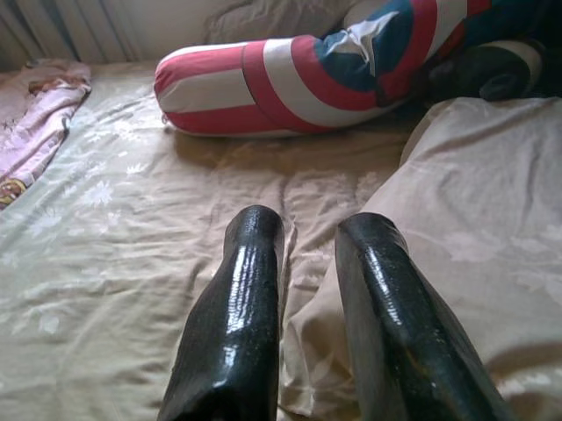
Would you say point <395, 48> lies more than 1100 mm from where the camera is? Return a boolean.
false

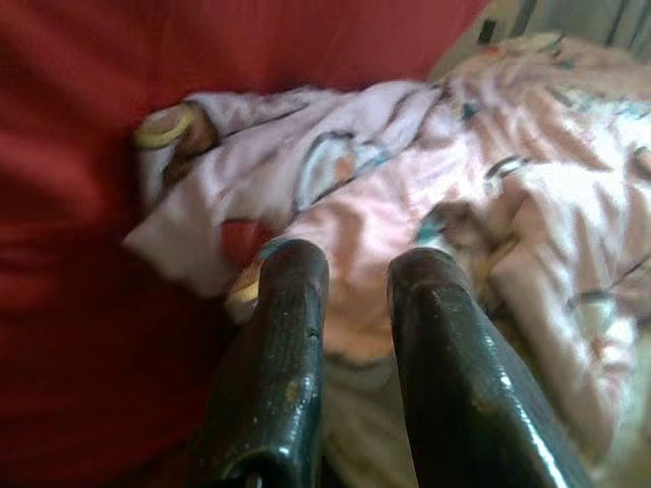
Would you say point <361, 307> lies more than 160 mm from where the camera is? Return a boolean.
true

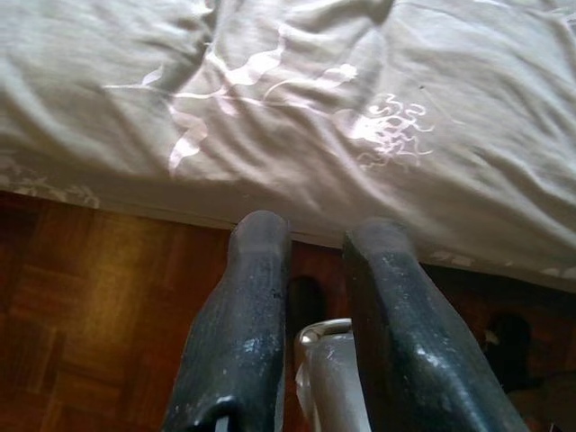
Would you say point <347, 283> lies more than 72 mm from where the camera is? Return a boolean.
true

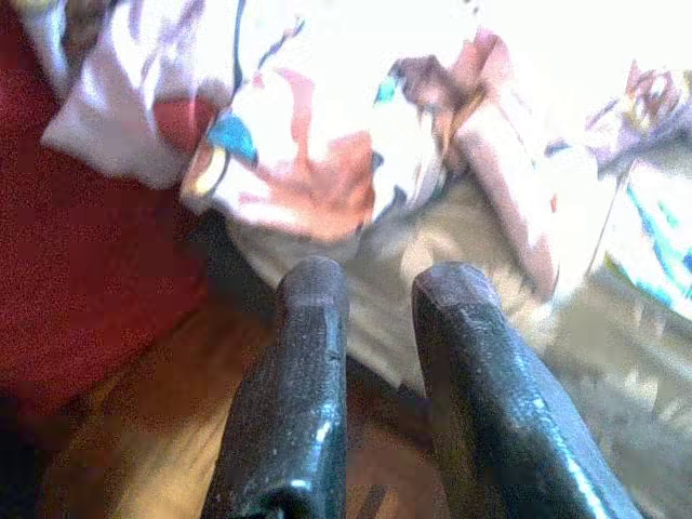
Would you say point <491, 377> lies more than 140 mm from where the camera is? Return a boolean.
false

